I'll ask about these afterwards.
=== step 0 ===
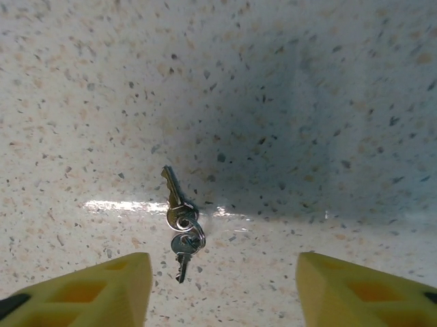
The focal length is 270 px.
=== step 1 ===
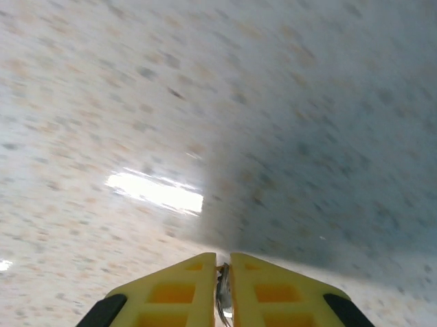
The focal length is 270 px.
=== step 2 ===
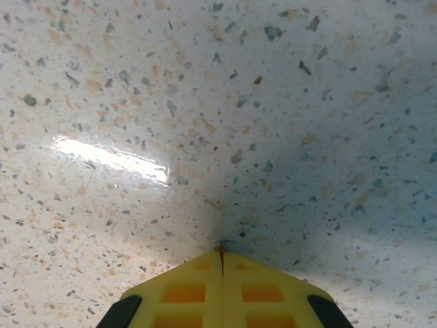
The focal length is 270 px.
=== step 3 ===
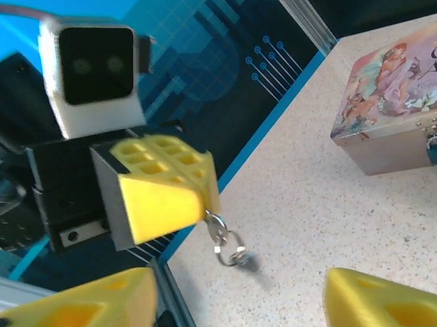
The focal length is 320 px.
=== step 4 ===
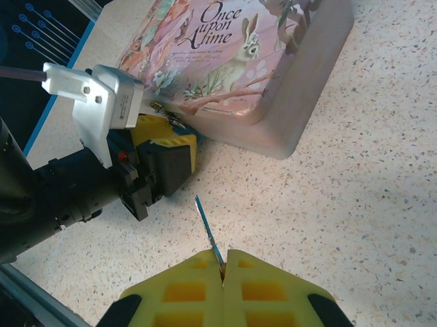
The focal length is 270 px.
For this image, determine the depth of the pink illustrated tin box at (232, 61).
22.1 centimetres
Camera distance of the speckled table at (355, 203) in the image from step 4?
20.6 centimetres
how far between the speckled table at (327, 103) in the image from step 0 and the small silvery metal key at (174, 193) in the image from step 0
7.3 centimetres
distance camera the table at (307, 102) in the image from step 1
8.1 centimetres
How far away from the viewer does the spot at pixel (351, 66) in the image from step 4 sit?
25.5 centimetres
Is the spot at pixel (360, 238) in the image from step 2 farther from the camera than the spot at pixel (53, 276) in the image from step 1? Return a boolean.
false
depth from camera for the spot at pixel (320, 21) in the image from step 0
9.4 centimetres
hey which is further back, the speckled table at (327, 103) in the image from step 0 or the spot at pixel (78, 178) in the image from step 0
the spot at pixel (78, 178) in the image from step 0
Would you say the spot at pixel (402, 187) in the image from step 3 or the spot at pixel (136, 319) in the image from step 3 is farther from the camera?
the spot at pixel (402, 187) in the image from step 3
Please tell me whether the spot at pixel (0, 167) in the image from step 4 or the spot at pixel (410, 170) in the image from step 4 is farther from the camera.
the spot at pixel (410, 170) in the image from step 4
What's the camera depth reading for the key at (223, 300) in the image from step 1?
10.5 centimetres
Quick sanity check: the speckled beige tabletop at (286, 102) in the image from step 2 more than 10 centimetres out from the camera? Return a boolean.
false
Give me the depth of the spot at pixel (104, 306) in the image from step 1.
6.0 centimetres
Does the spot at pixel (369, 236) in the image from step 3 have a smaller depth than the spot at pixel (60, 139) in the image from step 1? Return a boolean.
false
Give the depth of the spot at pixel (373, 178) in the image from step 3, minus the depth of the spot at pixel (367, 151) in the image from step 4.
22.5 centimetres
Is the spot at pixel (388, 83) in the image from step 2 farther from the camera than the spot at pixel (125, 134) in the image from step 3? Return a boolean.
false
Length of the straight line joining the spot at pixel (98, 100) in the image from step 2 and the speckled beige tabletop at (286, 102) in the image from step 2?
5.3 centimetres
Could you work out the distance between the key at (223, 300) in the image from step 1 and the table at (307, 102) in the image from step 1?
8.1 centimetres
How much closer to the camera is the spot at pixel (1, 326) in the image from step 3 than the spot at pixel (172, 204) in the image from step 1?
3.8 centimetres
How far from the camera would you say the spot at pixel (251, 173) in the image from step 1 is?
9.2 centimetres
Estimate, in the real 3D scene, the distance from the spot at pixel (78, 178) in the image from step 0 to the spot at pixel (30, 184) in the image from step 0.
2.6 centimetres
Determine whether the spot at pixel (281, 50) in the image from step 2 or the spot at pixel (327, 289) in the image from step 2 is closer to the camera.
the spot at pixel (281, 50) in the image from step 2
